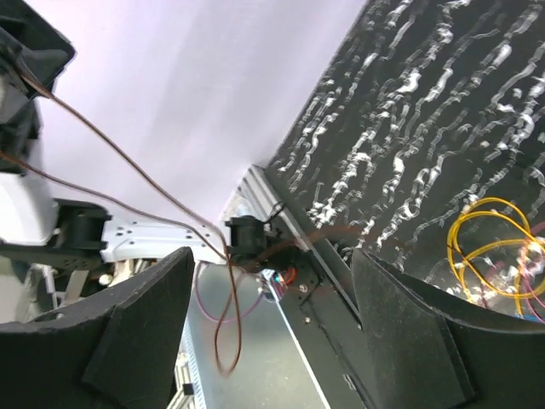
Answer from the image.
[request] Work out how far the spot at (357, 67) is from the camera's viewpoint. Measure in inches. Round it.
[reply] 25
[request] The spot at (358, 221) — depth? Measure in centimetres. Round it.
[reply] 55
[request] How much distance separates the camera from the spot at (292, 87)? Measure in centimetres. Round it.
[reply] 79
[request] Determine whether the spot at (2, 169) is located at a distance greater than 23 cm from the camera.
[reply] yes
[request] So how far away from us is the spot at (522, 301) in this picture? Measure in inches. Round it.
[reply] 14
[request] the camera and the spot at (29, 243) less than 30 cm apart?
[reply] no
